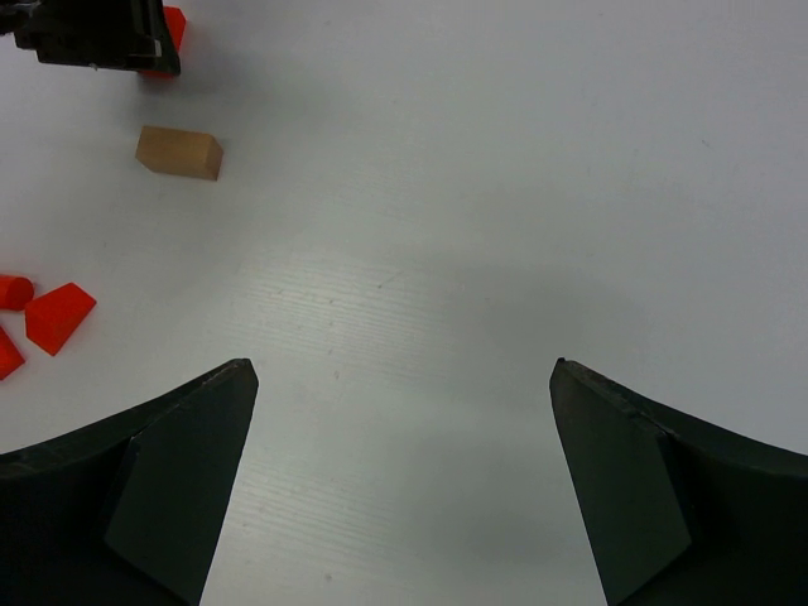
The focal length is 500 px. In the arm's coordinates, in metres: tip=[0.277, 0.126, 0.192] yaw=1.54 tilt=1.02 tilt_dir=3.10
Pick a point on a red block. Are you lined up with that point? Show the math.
Red block: pixel (54, 314)
Spot straight below the gripper: (402, 378)
Gap right in the image ≈ -0.231 m
Gap up in the image ≈ 0.042 m
Image right, in the arm's axes = (cos(yaw), sin(yaw)) = (cos(1.54), sin(1.54)) = (0.031, 1.000)
Image up, in the arm's axes = (-sin(yaw), cos(yaw)) = (-1.000, 0.031)
Move = gap right · image right + gap up · image up = -0.231 · (0.031, 1.000) + 0.042 · (-1.000, 0.031) = (-0.049, -0.230) m
Target = tip + move = (0.277, 0.126) + (-0.049, -0.230) = (0.228, -0.104) m
Distance to move = √((-0.049)² + (-0.230)²) = 0.235 m
Lined up (within 0.02 m)? 0.235 ≥ 0.02, so no
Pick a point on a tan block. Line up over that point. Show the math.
Tan block: pixel (167, 150)
Spot straight below the gripper: (402, 378)
Gap right in the image ≈ -0.161 m
Gap up in the image ≈ 0.154 m
Image right, in the arm's axes = (cos(yaw), sin(yaw)) = (cos(1.54), sin(1.54)) = (0.031, 1.000)
Image up, in the arm's axes = (-sin(yaw), cos(yaw)) = (-1.000, 0.031)
Move = gap right · image right + gap up · image up = -0.161 · (0.031, 1.000) + 0.154 · (-1.000, 0.031) = (-0.159, -0.156) m
Target = tip + move = (0.277, 0.126) + (-0.159, -0.156) = (0.118, -0.030) m
Distance to move = √((-0.159)² + (-0.156)²) = 0.223 m
Lined up before the move (within 0.02 m)? 0.223 ≥ 0.02, so no
